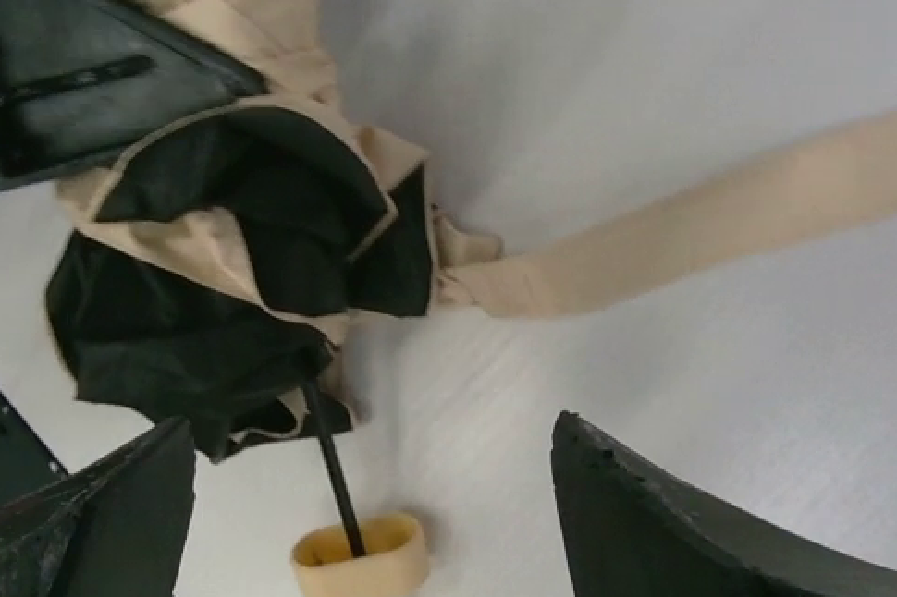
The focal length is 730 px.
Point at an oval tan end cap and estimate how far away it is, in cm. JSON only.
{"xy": [339, 581], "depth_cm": 29.8}
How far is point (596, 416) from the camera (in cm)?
28.0
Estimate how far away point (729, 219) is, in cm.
25.5
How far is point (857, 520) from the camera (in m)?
0.249
